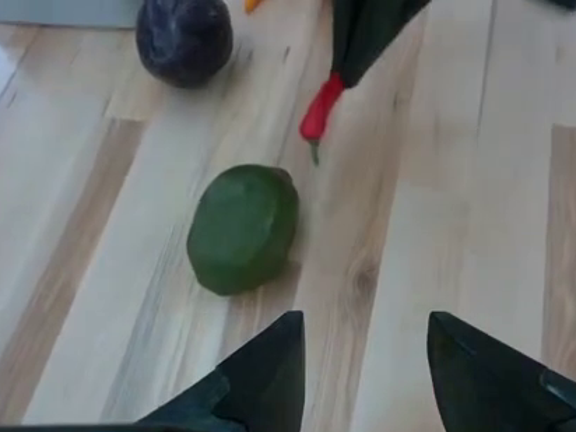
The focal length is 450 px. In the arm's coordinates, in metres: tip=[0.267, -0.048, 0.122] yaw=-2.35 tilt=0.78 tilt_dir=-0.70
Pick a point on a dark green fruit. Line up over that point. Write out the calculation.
Dark green fruit: at (241, 236)
Spot straight below the gripper: (366, 402)
Offset right in the picture ≈ -0.060 m
Offset up in the picture ≈ 0.075 m
Picture right, in the arm's axes = (cos(yaw), sin(yaw)) = (cos(-2.35), sin(-2.35)) = (-0.703, -0.711)
Picture up, in the arm's axes = (-sin(yaw), cos(yaw)) = (0.711, -0.703)
Move = offset right * picture right + offset up * picture up = -0.060 * (-0.703, -0.711) + 0.075 * (0.711, -0.703) = (0.096, -0.010) m
New position = tip + move = (0.267, -0.048) + (0.096, -0.010) = (0.363, -0.058) m
Length of the move = sqrt(0.096^2 + (-0.010)^2) = 0.097 m
Lined up before moving (within 0.02 m)? 0.097 >= 0.02, so no
